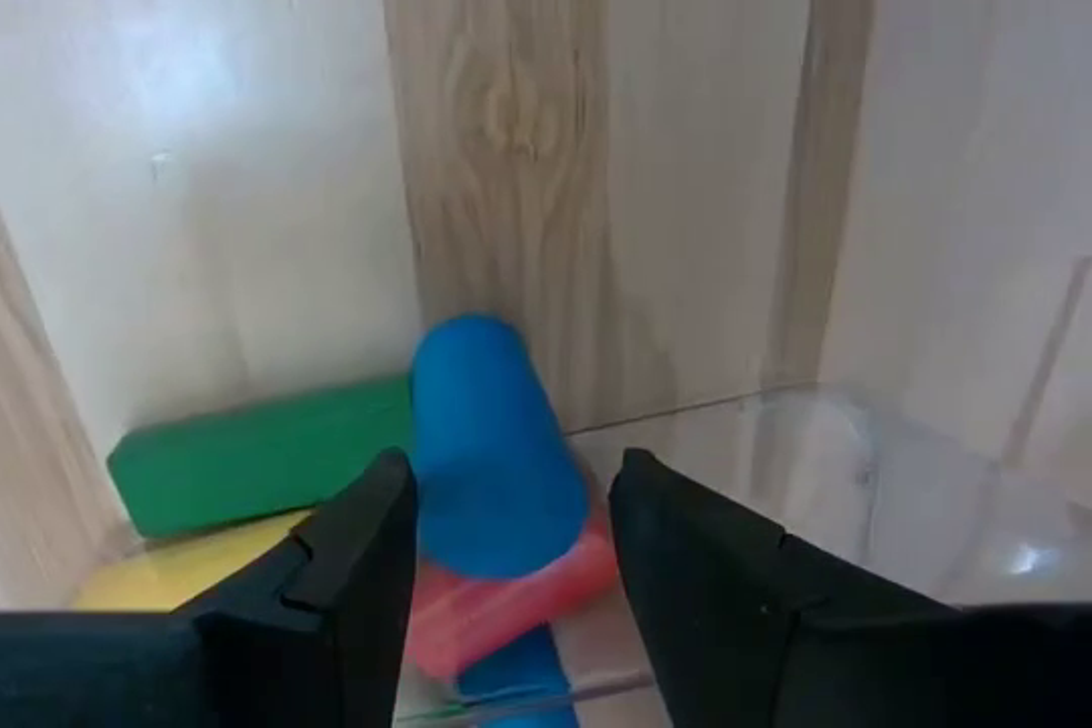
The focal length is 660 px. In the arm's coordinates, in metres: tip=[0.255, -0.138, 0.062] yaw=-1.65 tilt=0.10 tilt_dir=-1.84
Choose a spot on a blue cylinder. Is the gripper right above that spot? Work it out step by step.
Blue cylinder: at (500, 482)
Where the gripper would land: (511, 484)
Gap right in the picture ≈ -0.002 m
Gap up in the picture ≈ 0.000 m
Picture right, in the arm's axes = (cos(yaw), sin(yaw)) = (cos(-1.65), sin(-1.65)) = (-0.079, -0.997)
Picture up, in the arm's axes = (-sin(yaw), cos(yaw)) = (0.997, -0.079)
Move = gap right × picture right + gap up × picture up = -0.002 × (-0.079, -0.997) + 0.000 × (0.997, -0.079) = (0.000, 0.002) m
New position = tip + move = (0.255, -0.138) + (0.000, 0.002) = (0.255, -0.136) m
Length of the move = √(0.000² + 0.002²) = 0.002 m
Lined up (within 0.02 m)? 0.002 < 0.02, so yes
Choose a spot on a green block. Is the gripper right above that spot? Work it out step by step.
Green block: at (257, 462)
Where the gripper would land: (511, 484)
Gap right in the picture ≈ -0.052 m
Gap up in the picture ≈ -0.018 m, ignoring height (the point only appears above the landing spot because of the viewpoint)
Picture right, in the arm's axes = (cos(yaw), sin(yaw)) = (cos(-1.65), sin(-1.65)) = (-0.079, -0.997)
Picture up, in the arm's axes = (-sin(yaw), cos(yaw)) = (0.997, -0.079)
Move = gap right × picture right + gap up × picture up = -0.052 × (-0.079, -0.997) + (-0.018) × (0.997, -0.079) = (-0.014, 0.053) m
New position = tip + move = (0.255, -0.138) + (-0.014, 0.053) = (0.241, -0.085) m
Length of the move = √((-0.014)² + 0.053²) = 0.055 m
Lined up (within 0.02 m)? 0.055 ≥ 0.02, so no
